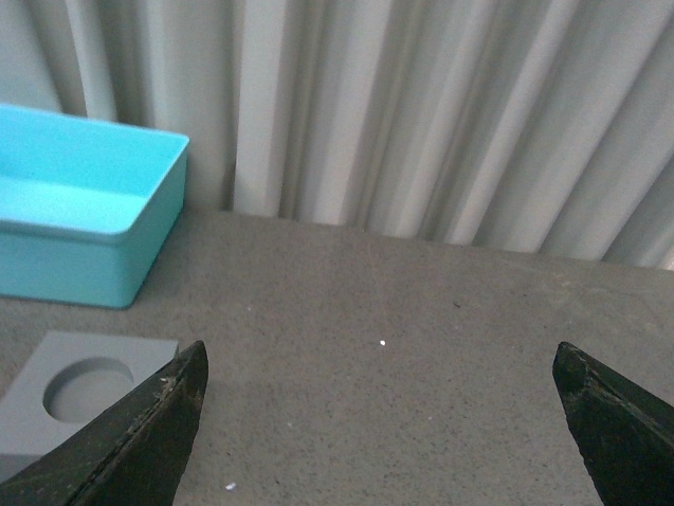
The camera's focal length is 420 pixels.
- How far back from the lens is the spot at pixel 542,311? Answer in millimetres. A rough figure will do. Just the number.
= 560
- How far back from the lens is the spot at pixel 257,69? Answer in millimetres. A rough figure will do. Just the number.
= 514
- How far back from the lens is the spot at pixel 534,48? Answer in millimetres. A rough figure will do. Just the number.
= 508
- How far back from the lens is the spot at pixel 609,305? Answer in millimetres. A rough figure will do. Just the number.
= 605
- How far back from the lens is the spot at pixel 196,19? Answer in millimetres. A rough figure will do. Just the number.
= 495
